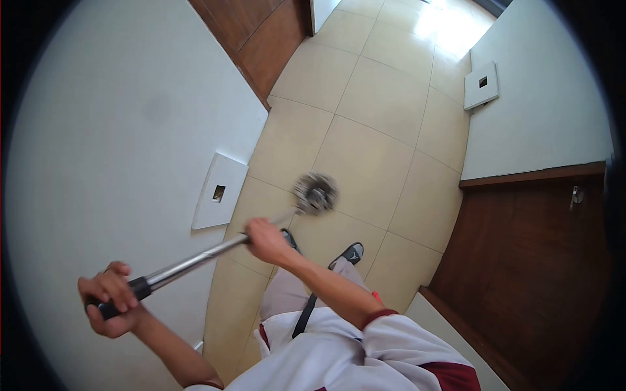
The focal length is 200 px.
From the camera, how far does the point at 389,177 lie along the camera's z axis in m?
1.187

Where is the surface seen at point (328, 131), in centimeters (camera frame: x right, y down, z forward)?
(9.3, -45.8, 121.9)

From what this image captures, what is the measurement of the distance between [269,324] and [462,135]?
1678 millimetres

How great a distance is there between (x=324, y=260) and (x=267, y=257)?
0.823 meters

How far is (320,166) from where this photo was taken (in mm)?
1213

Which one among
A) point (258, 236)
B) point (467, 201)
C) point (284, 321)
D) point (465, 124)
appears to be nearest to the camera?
point (258, 236)

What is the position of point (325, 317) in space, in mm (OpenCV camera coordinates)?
(34, 321, 497)

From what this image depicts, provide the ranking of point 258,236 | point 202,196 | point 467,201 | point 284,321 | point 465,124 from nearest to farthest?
1. point 258,236
2. point 284,321
3. point 202,196
4. point 467,201
5. point 465,124

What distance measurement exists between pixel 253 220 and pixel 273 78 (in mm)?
1142

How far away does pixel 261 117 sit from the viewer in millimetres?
1175

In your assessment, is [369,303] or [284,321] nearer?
[369,303]

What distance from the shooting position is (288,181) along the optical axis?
1.211 metres

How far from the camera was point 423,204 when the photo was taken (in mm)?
1176

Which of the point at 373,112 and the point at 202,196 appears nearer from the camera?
the point at 202,196

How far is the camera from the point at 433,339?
8.45 inches

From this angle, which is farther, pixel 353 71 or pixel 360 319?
pixel 353 71

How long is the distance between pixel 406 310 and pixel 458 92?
1801 mm

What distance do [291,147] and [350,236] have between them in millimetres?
667

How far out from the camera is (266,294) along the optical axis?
67.3 centimetres

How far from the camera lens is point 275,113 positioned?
1236 millimetres

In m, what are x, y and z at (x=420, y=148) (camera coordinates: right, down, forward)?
(0.719, -0.363, 1.168)

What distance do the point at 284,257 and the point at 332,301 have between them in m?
0.139

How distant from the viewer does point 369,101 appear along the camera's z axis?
3.887 feet
